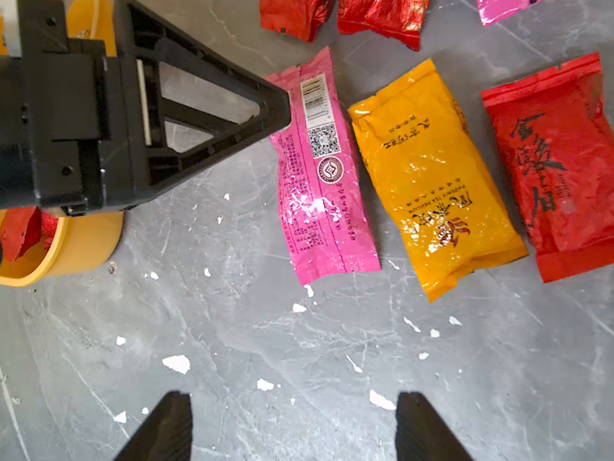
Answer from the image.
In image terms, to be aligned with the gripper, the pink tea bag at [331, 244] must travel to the left.
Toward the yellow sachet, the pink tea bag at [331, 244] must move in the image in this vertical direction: up.
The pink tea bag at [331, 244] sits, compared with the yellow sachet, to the left in the photo.
